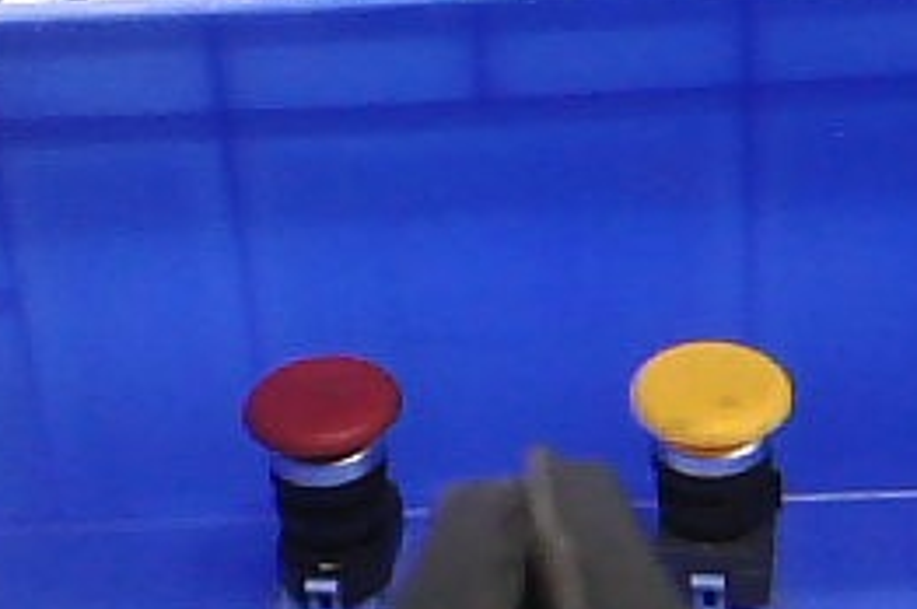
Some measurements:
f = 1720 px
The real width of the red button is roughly 3.9 cm.
